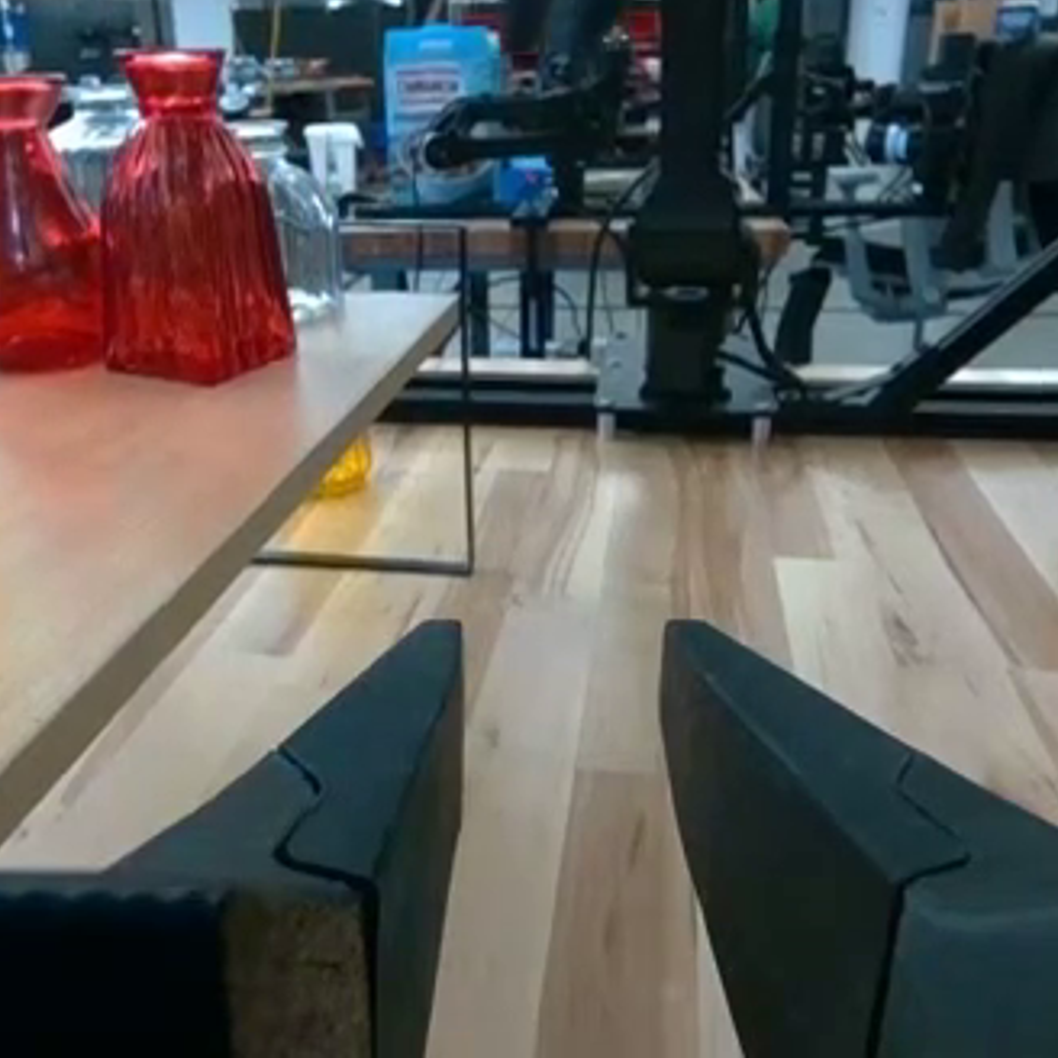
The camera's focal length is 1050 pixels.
Does the red vase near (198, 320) measure under 8 centimeters across? (yes/no) Answer: yes
To be horizontally centred in the wrist-camera photo, does the red vase need to move right or left? Answer: right
